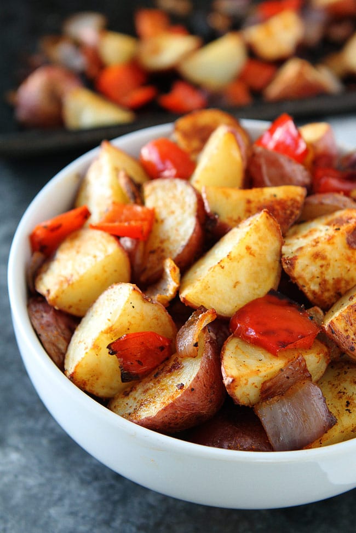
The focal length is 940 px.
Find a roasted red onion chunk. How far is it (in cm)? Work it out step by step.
Pixel: (296, 416)
Edges: (266, 431), (325, 402)
Apparent span = sqrt((325 - 266)^2 + (431 - 402)^2) = 66 px
True span ≈ 2.5 cm
Distance from the camera = focal length * true span / apparent span = 940 * 2.5 / 66 = 35.6 cm
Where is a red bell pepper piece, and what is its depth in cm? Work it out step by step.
Pixel: (275, 323)
Edges: (232, 317), (317, 331)
Apparent span = sqrt((317 - 232)^2 + (331 - 317)^2) = 86 px
True span ≈ 3.4 cm
Distance from the camera = focal length * true span / apparent span = 940 * 3.4 / 86 = 37.2 cm
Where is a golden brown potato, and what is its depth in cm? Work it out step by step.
Pixel: (176, 391)
Edges: (127, 419), (219, 366)
Apparent span = sqrt((219 - 127)^2 + (419 - 366)^2) = 106 px
True span ≈ 4.1 cm
Distance from the camera = focal length * true span / apparent span = 940 * 4.1 / 106 = 36.4 cm
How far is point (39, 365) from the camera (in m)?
0.377
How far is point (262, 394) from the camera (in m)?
0.361
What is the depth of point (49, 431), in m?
0.448
